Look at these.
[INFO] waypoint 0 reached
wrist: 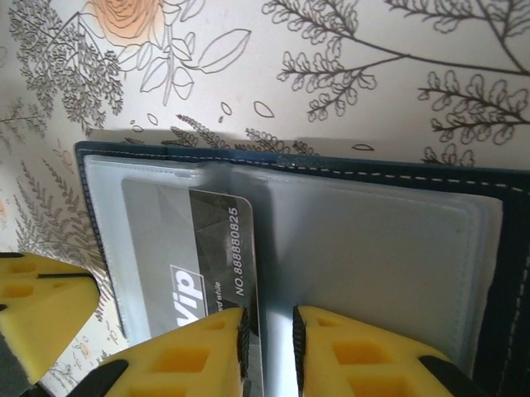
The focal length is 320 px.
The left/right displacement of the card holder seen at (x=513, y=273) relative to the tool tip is 4.8 centimetres right.
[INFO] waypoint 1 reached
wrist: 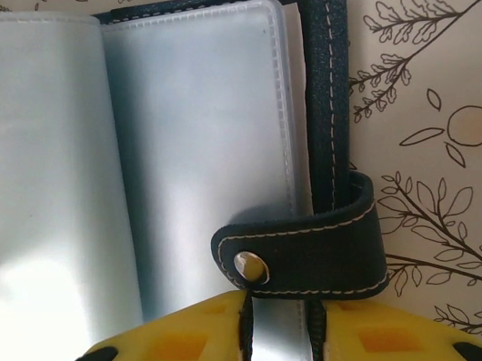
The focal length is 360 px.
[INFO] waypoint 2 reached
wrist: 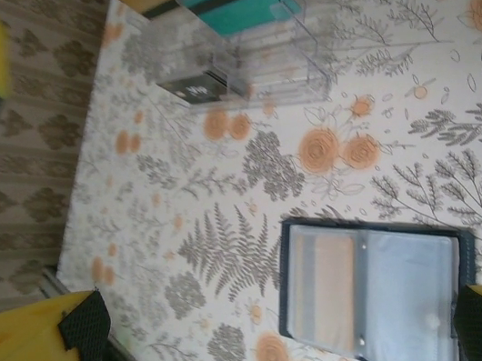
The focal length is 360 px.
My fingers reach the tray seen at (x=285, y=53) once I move 0.8 centimetres right, 2.7 centimetres up and 30.3 centimetres forward.
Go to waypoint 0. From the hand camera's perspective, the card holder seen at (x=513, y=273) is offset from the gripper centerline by 3.1 centimetres up.
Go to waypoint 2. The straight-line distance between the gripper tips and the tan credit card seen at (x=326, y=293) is 20.7 centimetres.
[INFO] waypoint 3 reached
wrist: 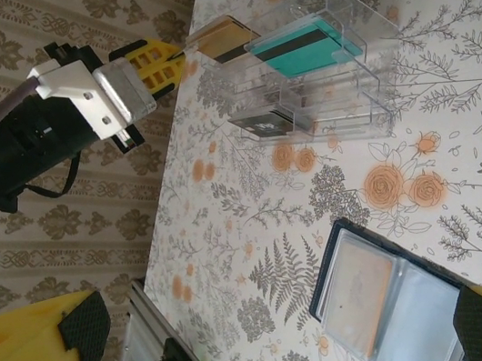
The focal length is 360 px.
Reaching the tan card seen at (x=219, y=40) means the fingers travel 6.0 centimetres left, 3.8 centimetres up and 32.2 centimetres forward.
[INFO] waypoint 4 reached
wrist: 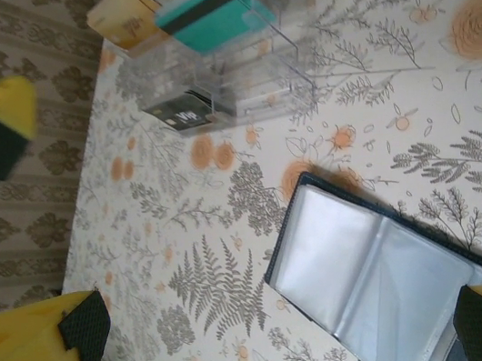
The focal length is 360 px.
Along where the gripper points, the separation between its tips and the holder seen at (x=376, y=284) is 11.3 centimetres.
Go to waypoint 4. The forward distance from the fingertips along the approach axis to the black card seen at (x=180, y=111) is 29.0 centimetres.
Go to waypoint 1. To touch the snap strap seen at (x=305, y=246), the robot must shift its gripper 0.4 centimetres right, 2.5 centimetres up and 0.9 centimetres back.
